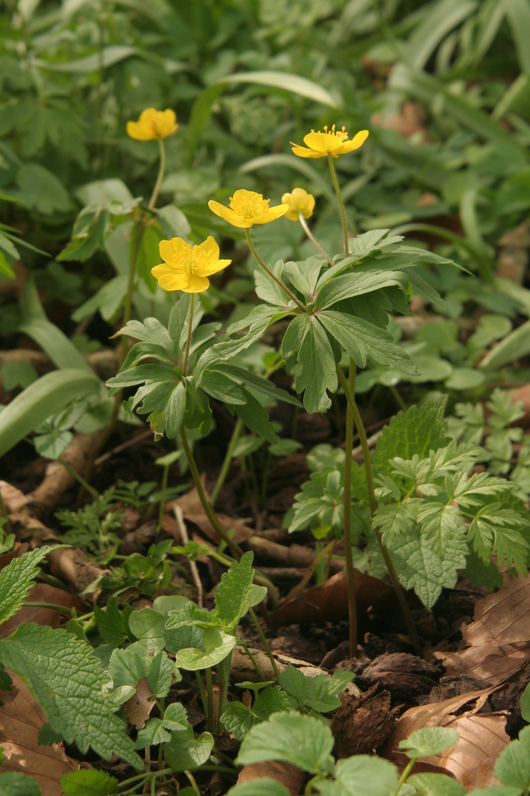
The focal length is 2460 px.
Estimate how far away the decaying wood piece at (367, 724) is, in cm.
76.0
